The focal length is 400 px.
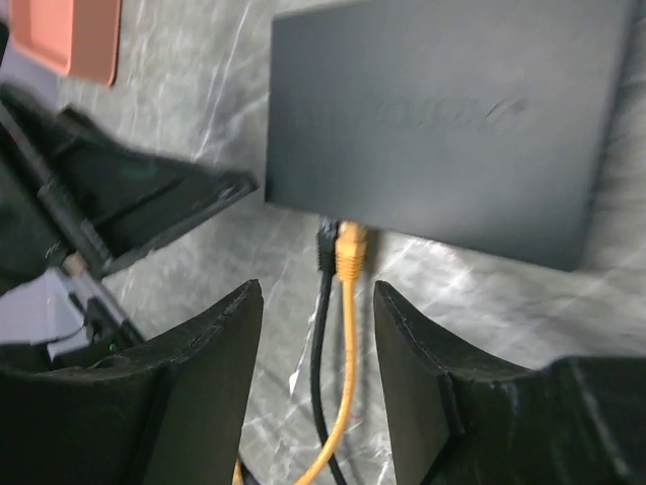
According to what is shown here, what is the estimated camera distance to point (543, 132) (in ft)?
0.423

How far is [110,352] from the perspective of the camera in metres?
0.447

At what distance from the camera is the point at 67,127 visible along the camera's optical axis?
19.1cm

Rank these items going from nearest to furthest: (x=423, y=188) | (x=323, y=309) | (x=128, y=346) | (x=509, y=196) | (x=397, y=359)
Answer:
1. (x=397, y=359)
2. (x=509, y=196)
3. (x=423, y=188)
4. (x=323, y=309)
5. (x=128, y=346)

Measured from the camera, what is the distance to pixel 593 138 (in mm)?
120

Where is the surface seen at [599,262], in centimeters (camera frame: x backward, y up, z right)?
(-14.5, -0.7, 10.3)

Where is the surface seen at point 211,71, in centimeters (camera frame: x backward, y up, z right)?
(-29.1, 12.5, -8.2)

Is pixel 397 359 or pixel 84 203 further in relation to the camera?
pixel 84 203

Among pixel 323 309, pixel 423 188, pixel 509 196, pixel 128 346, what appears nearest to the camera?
pixel 509 196

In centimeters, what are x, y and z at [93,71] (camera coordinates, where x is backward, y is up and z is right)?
(-38.6, 16.6, -22.2)

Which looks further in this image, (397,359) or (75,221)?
(75,221)

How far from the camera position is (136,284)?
43.7 centimetres

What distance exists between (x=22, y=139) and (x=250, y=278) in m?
0.157

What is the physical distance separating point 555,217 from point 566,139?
2.5cm

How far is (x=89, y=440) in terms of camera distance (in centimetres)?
5.1

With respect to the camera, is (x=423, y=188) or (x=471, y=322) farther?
(x=471, y=322)

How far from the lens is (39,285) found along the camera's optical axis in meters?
0.665

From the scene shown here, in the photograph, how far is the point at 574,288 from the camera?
0.152 metres

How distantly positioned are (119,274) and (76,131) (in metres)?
0.313

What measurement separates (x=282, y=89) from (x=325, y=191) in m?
0.060

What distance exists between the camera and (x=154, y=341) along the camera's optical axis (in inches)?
3.58

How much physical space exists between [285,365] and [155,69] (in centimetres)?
27.3

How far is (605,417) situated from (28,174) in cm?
23.1
